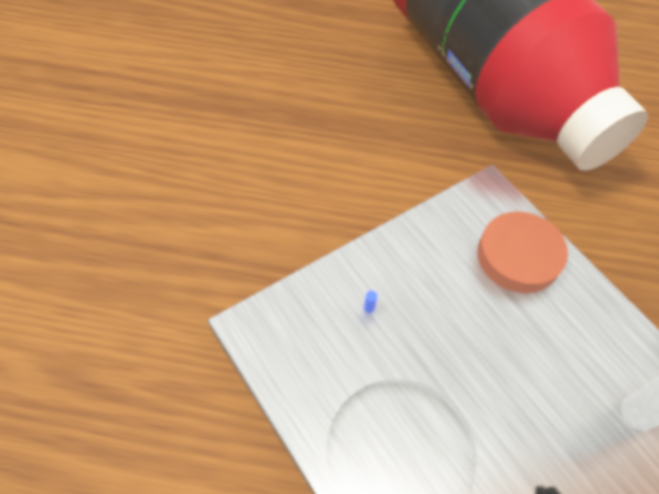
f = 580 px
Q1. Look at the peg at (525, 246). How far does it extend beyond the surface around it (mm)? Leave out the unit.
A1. 7

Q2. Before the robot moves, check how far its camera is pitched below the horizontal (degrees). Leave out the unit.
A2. 57

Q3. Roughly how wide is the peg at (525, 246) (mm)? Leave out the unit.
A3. 32

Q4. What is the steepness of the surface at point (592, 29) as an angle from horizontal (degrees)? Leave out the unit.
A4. 34

